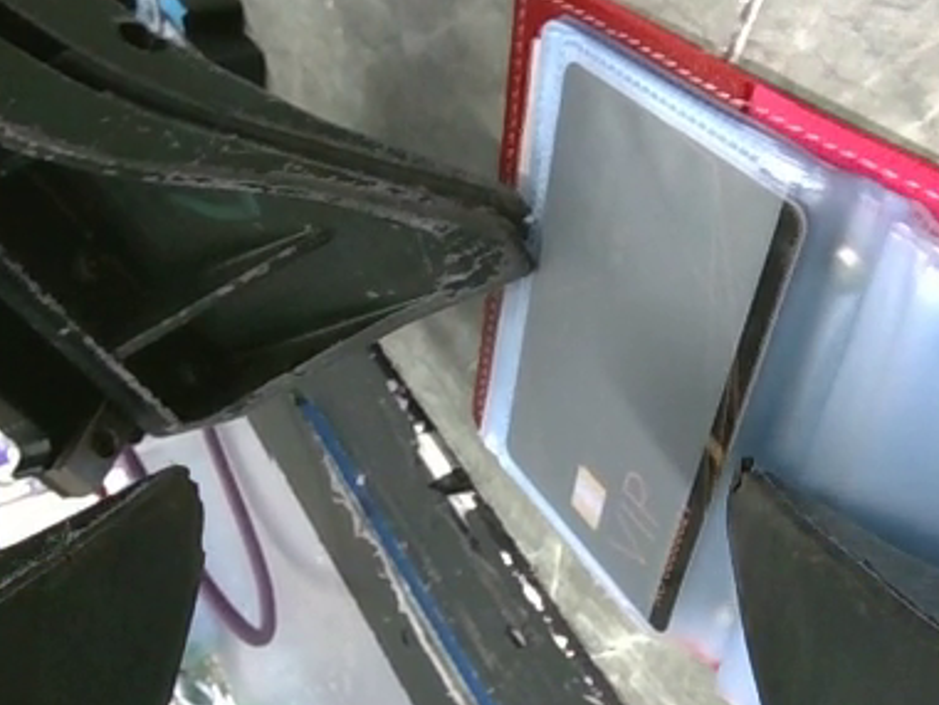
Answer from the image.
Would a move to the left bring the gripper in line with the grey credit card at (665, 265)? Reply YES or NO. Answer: NO
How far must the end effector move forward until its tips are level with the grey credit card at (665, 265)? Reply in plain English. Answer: Along the gripper's pointing direction, the grey credit card at (665, 265) lies ahead of the fingertips by 0.029 metres.
